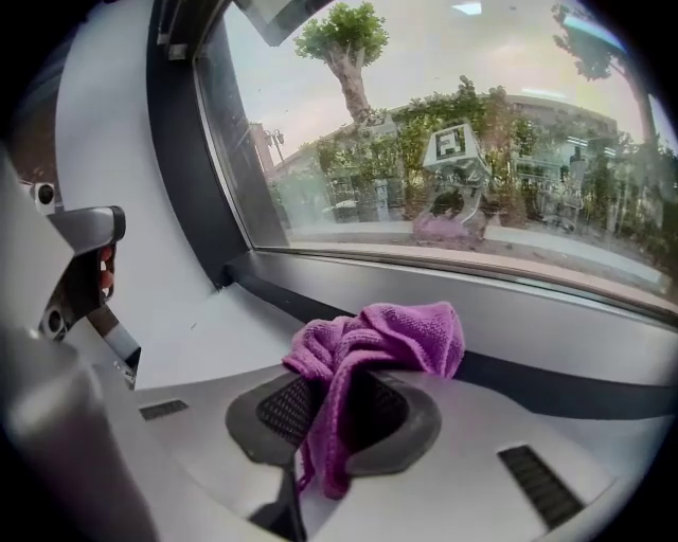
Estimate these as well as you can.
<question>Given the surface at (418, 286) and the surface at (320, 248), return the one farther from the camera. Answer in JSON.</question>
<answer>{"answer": "surface at (320, 248)"}</answer>
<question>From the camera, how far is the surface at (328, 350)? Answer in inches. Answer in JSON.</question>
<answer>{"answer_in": 3.5}</answer>
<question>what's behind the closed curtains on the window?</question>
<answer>the window isn't covered by curtains, you can see trees and greenery straight through the glass.</answer>
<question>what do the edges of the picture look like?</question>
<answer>dark, rounded corners with fisheye distortion</answer>
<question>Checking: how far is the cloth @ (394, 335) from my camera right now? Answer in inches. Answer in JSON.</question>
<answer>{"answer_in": 3.4}</answer>
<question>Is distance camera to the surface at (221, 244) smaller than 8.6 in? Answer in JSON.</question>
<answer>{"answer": false}</answer>
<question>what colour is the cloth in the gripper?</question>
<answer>purple</answer>
